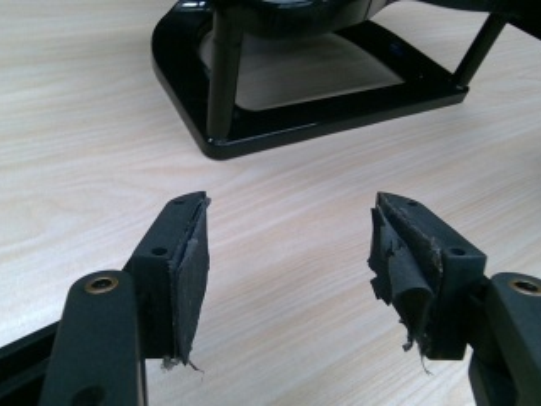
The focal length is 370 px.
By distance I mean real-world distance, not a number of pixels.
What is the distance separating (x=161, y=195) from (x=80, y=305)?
0.523 feet

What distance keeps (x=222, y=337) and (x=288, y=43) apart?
314 millimetres

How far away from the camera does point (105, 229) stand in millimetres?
195

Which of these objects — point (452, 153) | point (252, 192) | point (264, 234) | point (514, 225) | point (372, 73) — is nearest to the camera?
point (264, 234)

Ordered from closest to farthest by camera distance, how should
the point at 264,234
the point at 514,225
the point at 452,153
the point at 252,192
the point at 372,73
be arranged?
the point at 264,234
the point at 252,192
the point at 514,225
the point at 452,153
the point at 372,73

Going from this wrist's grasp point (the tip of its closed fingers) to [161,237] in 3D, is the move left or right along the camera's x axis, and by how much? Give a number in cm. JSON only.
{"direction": "left", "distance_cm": 3.1}

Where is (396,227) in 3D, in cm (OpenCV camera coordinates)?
(3.2, 0.6, 9.5)

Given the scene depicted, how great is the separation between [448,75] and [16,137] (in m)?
0.369

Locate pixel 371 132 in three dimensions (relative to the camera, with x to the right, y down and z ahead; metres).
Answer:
(0.081, -0.057, 0.299)

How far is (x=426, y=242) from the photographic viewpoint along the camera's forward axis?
3.17 inches

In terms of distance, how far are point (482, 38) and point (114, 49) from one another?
1.040 ft

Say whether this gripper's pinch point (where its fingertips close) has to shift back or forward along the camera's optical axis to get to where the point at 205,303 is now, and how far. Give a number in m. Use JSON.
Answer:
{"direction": "forward", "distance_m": 0.065}

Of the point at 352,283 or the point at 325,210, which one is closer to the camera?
the point at 352,283

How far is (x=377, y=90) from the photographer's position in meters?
0.320

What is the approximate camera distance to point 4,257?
6.80 inches

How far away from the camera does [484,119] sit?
0.348m

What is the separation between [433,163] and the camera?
28.8 centimetres

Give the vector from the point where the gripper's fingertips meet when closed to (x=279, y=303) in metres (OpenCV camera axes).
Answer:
(-0.002, 0.044, 0.072)

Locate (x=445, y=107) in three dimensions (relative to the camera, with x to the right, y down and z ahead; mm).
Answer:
(165, -90, 349)

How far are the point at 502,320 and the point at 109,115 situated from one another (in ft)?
0.853

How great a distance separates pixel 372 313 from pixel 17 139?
23.7 cm

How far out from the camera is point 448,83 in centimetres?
34.8

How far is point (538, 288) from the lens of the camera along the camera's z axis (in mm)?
67

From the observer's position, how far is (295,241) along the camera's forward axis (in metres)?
0.213

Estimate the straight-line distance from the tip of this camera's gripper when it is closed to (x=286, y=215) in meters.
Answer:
0.112

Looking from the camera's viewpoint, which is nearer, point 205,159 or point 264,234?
point 264,234

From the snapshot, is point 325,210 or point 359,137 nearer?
point 325,210
